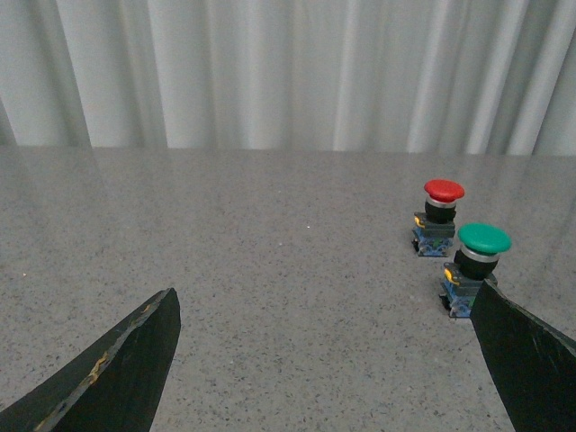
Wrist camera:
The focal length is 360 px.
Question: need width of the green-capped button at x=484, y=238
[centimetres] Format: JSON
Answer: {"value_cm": 3.6}

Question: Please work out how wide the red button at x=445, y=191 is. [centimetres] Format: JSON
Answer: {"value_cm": 3.6}

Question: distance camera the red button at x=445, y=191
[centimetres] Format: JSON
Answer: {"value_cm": 34.8}

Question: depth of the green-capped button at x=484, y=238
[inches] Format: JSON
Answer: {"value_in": 10.8}

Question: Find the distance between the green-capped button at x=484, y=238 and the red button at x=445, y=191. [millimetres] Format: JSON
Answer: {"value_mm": 85}

